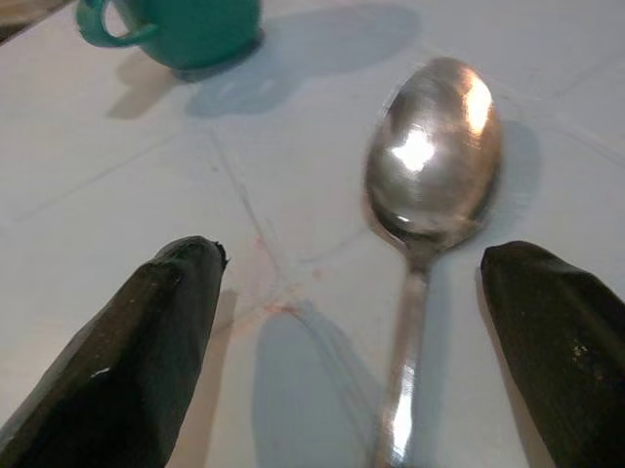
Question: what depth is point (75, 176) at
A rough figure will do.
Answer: Roughly 176 mm.

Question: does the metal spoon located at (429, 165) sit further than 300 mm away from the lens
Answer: No.

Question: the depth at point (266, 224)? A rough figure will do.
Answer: Roughly 132 mm.

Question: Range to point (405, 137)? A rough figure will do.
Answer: Roughly 114 mm.

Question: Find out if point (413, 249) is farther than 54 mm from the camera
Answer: Yes.

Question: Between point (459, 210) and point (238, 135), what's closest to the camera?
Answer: Point (459, 210).

